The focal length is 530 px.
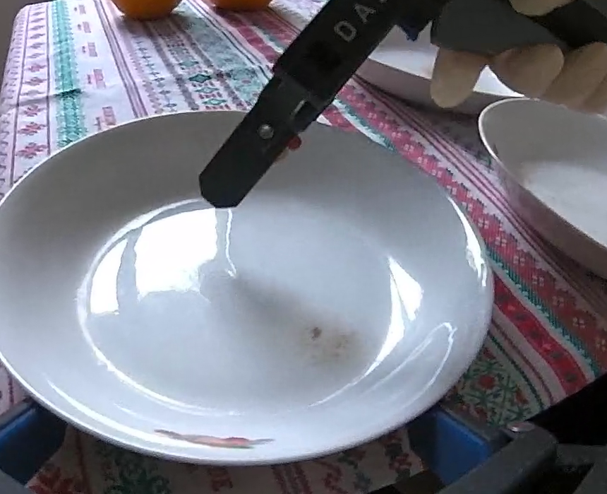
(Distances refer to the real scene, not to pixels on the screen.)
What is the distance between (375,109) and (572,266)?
17.0 cm

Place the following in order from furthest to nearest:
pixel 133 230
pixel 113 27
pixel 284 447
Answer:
pixel 113 27 → pixel 133 230 → pixel 284 447

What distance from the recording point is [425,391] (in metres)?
0.138

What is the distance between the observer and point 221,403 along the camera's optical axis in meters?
0.158

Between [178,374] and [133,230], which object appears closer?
[178,374]

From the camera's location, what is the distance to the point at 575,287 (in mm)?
229

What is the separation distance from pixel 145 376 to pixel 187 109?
0.206 meters

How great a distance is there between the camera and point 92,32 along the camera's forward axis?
0.427 m

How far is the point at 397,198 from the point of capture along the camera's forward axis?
226 mm

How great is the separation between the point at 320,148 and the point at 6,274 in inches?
5.94

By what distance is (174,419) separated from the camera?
144 mm

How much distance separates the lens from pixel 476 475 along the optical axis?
0.079 meters

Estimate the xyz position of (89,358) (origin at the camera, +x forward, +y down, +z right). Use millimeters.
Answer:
(159, 36, -69)

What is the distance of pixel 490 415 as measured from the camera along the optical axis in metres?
0.168

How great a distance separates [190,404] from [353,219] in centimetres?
11.4

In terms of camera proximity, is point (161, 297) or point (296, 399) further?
point (161, 297)

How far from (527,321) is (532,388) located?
1.44 inches

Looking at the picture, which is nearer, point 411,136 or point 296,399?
point 296,399

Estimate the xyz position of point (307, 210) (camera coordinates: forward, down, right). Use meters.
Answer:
(0.240, -0.017, 0.002)

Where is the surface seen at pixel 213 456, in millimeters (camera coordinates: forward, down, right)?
(111, 47, -20)

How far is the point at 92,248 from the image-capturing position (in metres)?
0.200

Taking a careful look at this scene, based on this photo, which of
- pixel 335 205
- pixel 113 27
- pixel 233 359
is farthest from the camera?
pixel 113 27

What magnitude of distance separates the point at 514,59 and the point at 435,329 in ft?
0.355
